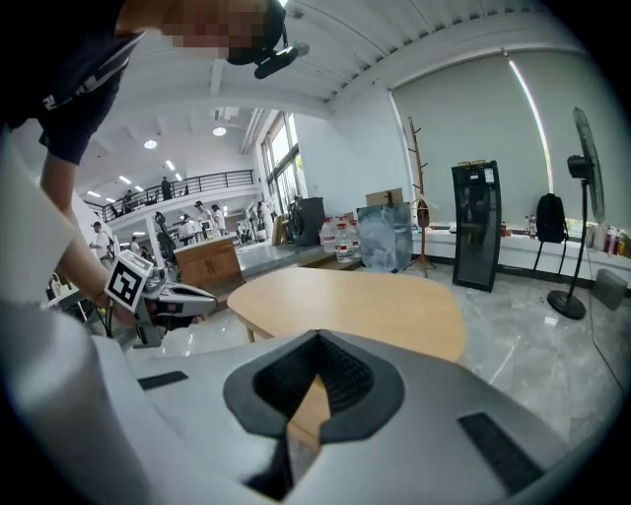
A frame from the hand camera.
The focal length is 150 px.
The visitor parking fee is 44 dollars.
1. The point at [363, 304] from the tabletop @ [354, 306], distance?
About 31 millimetres
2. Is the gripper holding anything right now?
No, it looks empty.
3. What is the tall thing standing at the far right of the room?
It is a black pedestal fan.
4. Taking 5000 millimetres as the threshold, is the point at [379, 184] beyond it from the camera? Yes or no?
No
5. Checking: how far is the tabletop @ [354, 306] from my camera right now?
About 481 millimetres
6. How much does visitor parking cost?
Visitor parking costs 44 dollars.
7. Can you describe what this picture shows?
A wide-angle view from a gripper shows its jaws in front of a light wooden table in a bright, white-walled workspace, with a person leaning in at the upper left and other people in the background.
